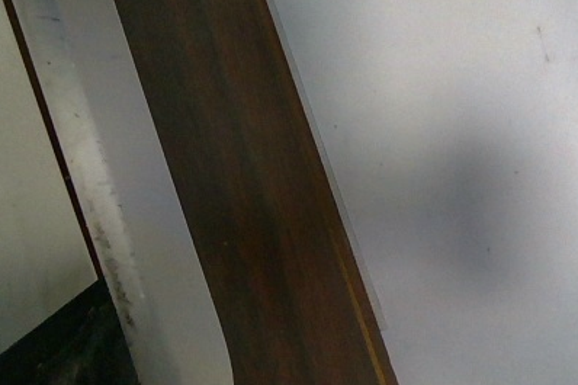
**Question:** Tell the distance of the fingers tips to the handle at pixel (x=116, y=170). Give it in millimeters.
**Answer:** approx. 51 mm

